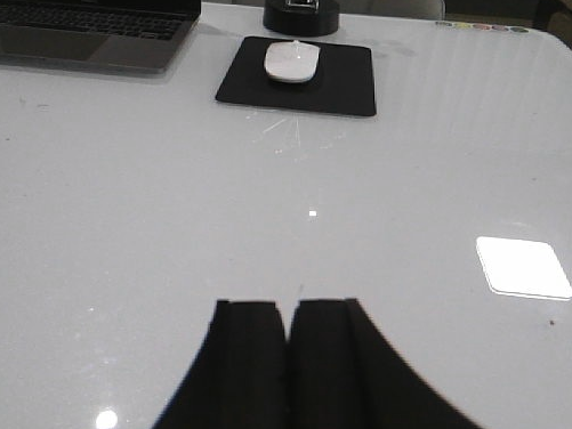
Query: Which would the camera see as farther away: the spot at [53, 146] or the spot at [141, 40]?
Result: The spot at [141, 40].
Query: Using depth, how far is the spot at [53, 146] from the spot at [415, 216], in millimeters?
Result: 299 millimeters.
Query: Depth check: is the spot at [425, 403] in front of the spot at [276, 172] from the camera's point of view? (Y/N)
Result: Y.
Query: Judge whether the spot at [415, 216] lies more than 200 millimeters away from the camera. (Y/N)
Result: Y.
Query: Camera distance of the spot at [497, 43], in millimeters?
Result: 774 millimeters.
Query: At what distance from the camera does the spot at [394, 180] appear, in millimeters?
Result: 461 millimeters.
